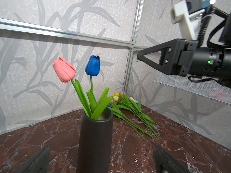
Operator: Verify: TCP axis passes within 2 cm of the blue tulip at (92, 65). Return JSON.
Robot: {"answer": false}
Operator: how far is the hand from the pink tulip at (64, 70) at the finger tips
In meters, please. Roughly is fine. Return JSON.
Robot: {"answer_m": 0.16}
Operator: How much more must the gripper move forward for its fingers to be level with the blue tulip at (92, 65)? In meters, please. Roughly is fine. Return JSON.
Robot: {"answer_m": 0.17}
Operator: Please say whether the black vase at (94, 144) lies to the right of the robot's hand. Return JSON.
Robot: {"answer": false}
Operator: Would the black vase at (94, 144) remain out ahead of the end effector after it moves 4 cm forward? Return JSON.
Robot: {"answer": true}
